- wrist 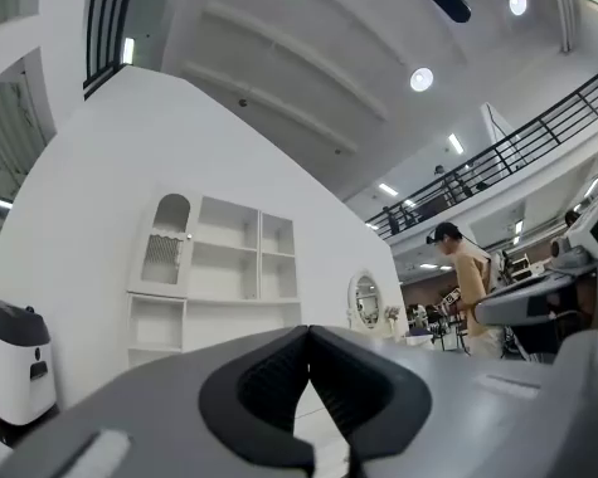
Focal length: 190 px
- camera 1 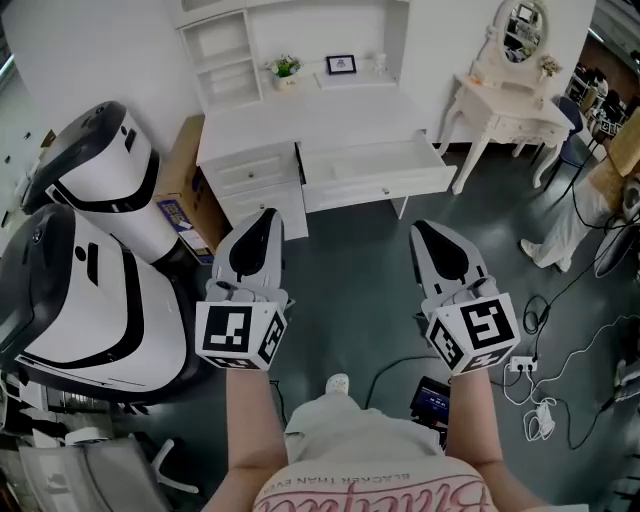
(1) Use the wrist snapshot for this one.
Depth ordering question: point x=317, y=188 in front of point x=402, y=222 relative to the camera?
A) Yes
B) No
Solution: A
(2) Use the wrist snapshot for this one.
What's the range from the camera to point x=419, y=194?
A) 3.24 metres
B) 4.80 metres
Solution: B
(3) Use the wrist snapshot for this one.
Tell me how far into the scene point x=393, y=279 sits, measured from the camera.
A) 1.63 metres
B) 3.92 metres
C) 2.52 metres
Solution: C
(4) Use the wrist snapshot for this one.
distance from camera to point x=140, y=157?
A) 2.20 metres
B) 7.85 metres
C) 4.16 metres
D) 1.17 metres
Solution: D
